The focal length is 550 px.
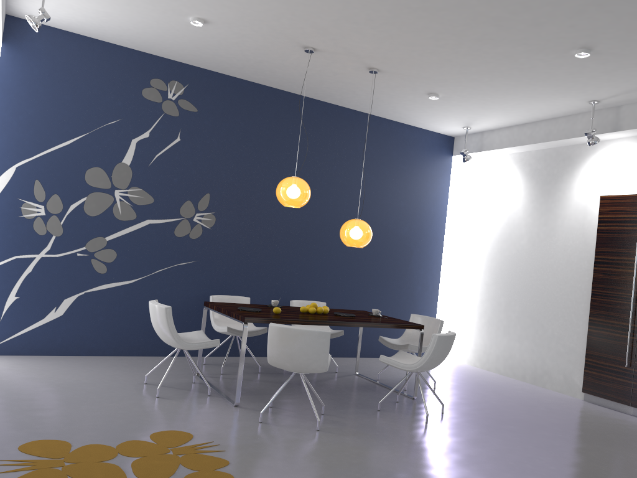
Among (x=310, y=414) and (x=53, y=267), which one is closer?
(x=310, y=414)

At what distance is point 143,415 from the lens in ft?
14.1

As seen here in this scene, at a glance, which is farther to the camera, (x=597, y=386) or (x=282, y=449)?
(x=597, y=386)

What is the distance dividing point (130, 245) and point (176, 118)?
1.60 meters

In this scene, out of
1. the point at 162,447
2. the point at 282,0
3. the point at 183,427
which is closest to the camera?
the point at 162,447

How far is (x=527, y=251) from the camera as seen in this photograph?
25.1 ft

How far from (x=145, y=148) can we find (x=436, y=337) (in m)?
3.89

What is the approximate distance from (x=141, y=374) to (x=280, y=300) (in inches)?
87.7

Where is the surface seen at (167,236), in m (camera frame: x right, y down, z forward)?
(-1.79, -0.03, 6.54)

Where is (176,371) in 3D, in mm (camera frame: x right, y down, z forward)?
(-1503, 1411, 5859)

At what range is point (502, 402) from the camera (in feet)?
20.1

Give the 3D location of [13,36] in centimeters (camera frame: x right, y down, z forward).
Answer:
(-315, -209, 570)

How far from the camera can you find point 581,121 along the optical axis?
22.4 feet

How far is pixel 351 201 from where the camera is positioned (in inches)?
308

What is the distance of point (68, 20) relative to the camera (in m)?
5.64

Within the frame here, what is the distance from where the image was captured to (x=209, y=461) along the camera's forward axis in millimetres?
3518

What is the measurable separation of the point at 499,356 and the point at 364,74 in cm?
441

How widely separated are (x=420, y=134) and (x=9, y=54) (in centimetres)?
546

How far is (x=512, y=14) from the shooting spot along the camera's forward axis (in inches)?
176

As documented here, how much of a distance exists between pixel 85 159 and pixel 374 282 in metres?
4.21

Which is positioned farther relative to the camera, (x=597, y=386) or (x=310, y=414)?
(x=597, y=386)

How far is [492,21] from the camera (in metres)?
4.63

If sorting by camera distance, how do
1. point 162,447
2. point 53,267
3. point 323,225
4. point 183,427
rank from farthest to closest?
point 323,225, point 53,267, point 183,427, point 162,447
